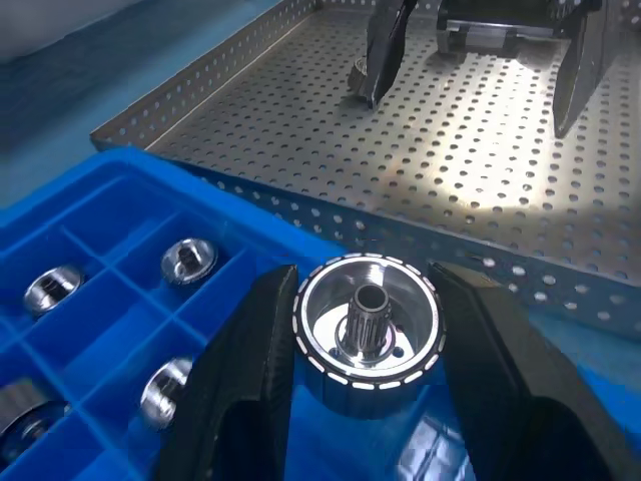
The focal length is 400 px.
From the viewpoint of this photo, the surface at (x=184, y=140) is 36.4 cm away.
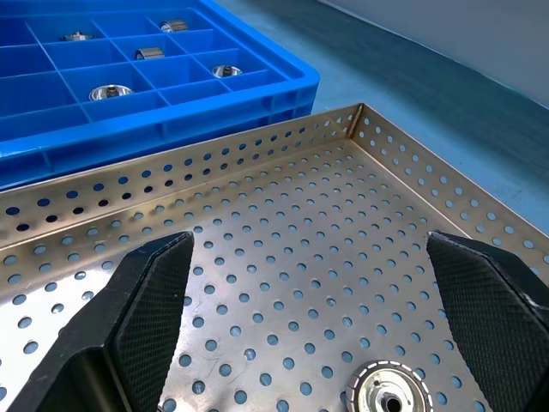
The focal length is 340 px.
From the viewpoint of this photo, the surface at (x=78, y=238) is 21.1 cm away.
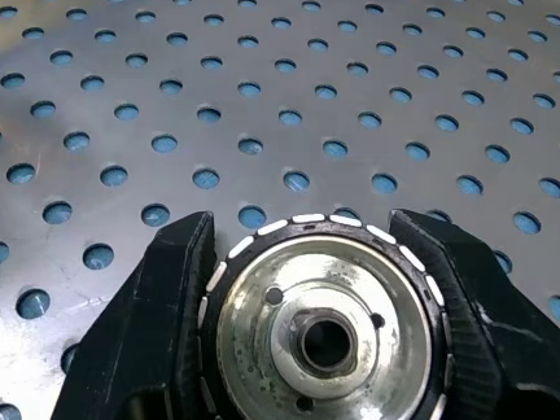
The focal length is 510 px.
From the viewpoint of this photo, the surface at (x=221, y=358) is 7.9 cm away.
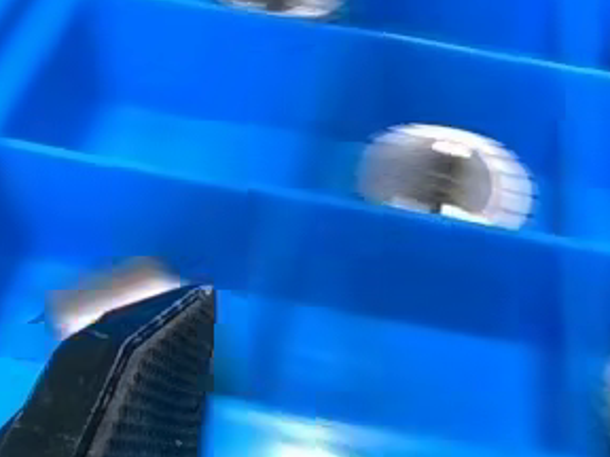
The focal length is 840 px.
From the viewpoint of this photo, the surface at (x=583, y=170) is 16.9 cm away.
